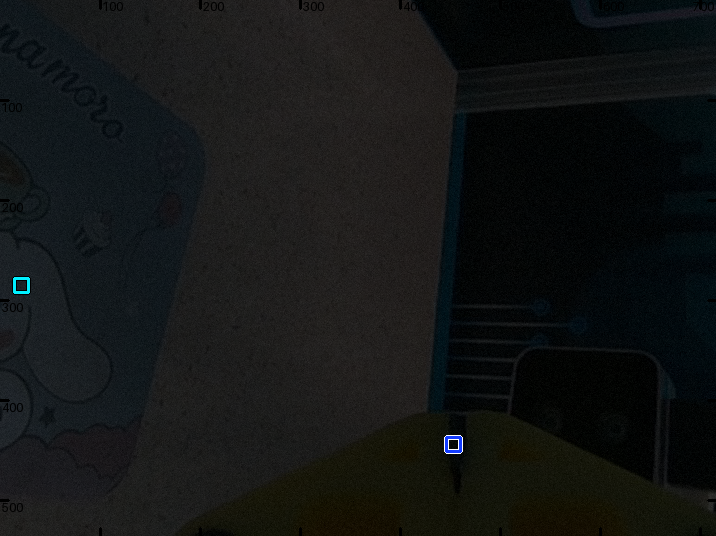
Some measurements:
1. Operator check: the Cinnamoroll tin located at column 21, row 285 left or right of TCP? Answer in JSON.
{"answer": "left"}
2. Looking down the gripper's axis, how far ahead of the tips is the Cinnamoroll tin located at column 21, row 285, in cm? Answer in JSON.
{"answer_cm": 9.4}
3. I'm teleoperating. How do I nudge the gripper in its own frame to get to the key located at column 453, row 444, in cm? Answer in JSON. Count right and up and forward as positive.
{"right_cm": -0.1, "up_cm": 1.1, "forward_cm": -0.9}
